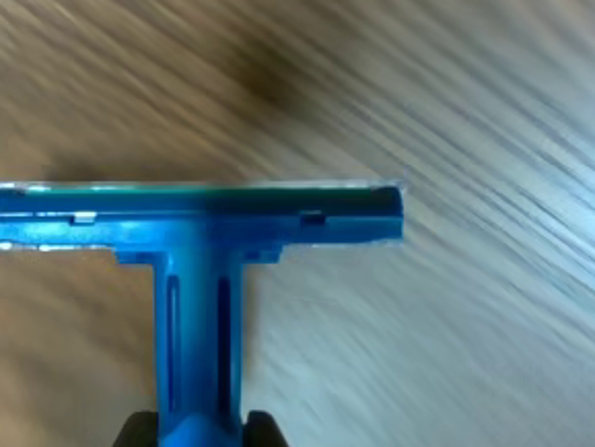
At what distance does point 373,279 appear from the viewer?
0.315ft

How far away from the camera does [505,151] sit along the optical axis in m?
0.088

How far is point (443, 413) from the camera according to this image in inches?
4.45

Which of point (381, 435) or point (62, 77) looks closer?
point (62, 77)

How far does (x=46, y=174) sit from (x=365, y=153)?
40mm

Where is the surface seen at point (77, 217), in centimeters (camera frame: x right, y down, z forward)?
(-2.3, -0.1, 6.7)

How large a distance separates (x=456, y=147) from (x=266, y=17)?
2.9cm

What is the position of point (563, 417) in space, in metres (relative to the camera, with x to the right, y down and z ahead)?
(0.043, 0.032, 0.117)

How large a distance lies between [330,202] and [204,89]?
2.2cm

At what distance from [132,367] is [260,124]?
0.044 metres

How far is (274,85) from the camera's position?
78mm

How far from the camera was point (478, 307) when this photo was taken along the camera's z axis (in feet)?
0.332

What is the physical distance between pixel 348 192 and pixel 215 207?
0.045 feet

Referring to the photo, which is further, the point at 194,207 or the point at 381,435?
the point at 381,435

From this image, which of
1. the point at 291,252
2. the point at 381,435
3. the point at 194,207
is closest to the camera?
the point at 194,207

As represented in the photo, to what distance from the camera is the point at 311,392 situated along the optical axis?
10.7cm

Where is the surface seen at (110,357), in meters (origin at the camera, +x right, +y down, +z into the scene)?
(-0.028, 0.020, 0.098)

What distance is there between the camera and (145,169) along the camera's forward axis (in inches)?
3.23

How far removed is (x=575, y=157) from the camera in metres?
0.089

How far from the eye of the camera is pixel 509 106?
8.4 cm

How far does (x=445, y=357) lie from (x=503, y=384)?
0.039 feet

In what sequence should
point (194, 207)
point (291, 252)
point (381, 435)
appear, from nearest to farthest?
point (194, 207), point (291, 252), point (381, 435)
